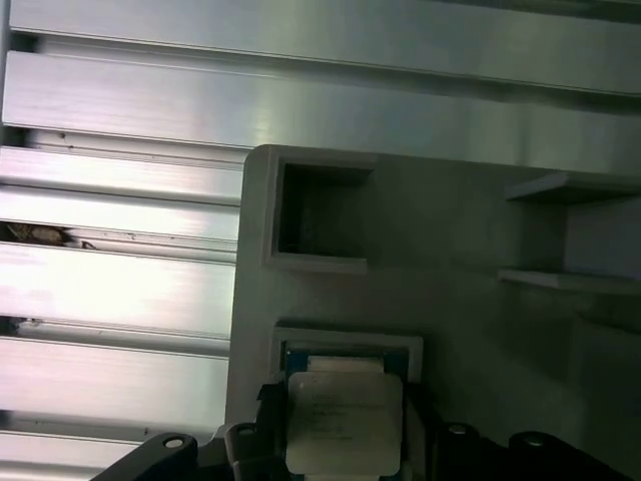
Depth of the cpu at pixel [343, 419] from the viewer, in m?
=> 0.142m
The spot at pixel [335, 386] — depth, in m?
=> 0.143m
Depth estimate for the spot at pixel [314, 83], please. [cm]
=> 16.6cm
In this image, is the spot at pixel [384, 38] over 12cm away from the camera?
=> yes
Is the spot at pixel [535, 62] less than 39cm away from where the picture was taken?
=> yes
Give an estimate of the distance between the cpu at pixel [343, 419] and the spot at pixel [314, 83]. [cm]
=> 13.3cm
